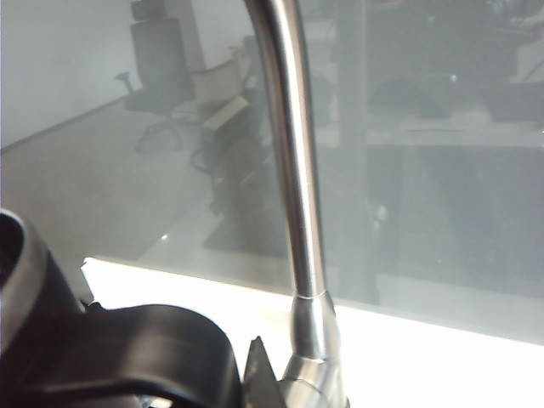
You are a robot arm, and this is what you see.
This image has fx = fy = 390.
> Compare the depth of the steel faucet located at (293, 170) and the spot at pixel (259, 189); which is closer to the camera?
The steel faucet located at (293, 170)
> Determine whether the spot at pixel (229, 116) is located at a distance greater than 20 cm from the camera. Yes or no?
Yes
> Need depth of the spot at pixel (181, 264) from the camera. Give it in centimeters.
~43 cm
